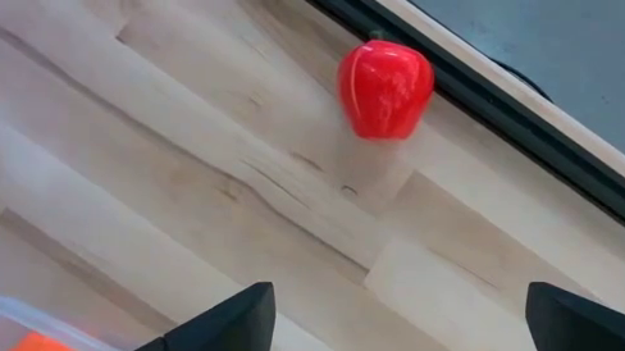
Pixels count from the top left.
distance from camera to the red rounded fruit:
24.2 centimetres
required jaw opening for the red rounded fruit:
5.7 centimetres
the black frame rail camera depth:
27.8 centimetres
